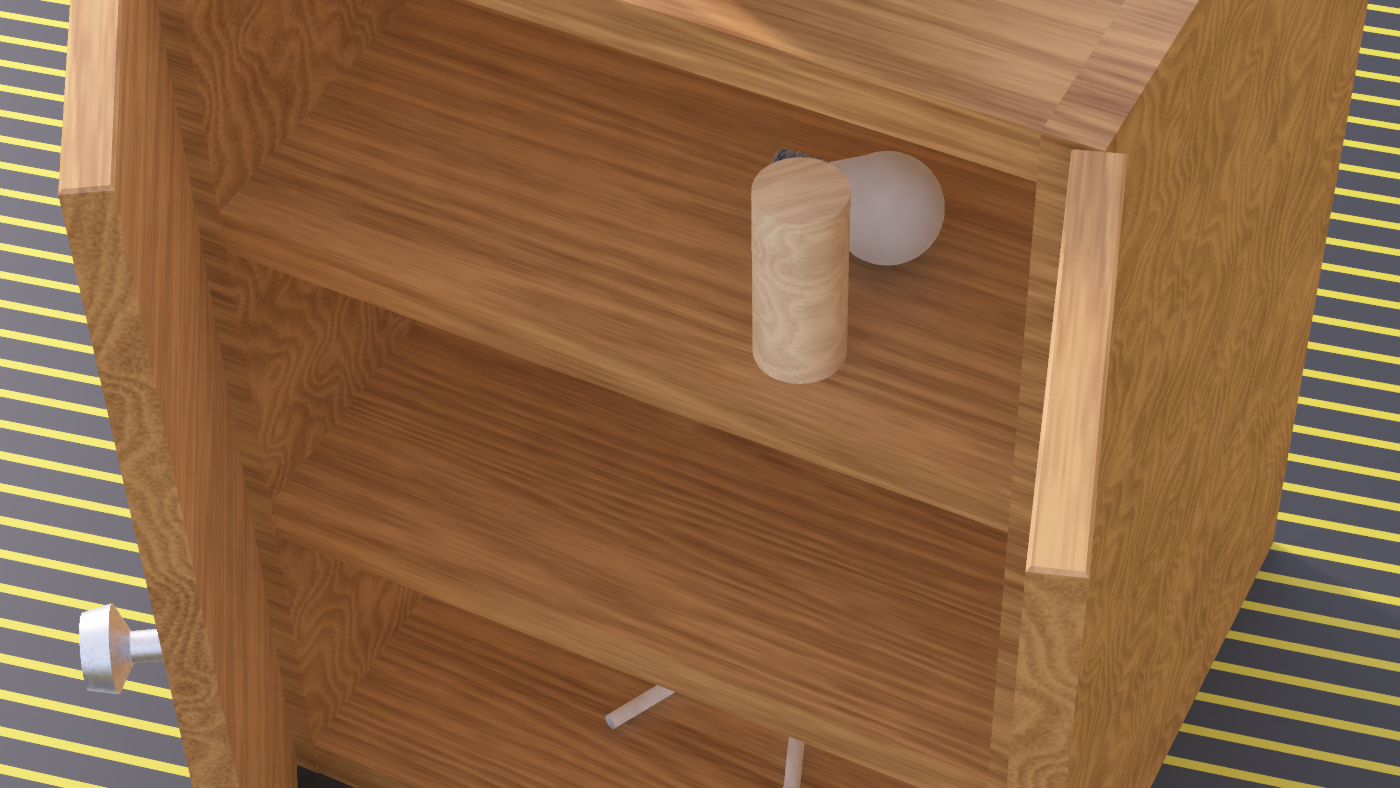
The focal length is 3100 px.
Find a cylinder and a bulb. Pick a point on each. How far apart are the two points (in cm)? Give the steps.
Cylinder: at (800, 269), depth: about 87.7 cm
Bulb: at (888, 205), depth: about 92.0 cm
Offset across the image: about 3.4 cm
Depth offset = 92.0 - 87.7 = 4.3 cm
Total distance = sqrt(offset across the image^2 + depth offset^2) = sqrt(3.4^2 + 4.3^2) = 5.5 cm
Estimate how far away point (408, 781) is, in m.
1.151
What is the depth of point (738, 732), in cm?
116.4
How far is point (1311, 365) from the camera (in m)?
1.314
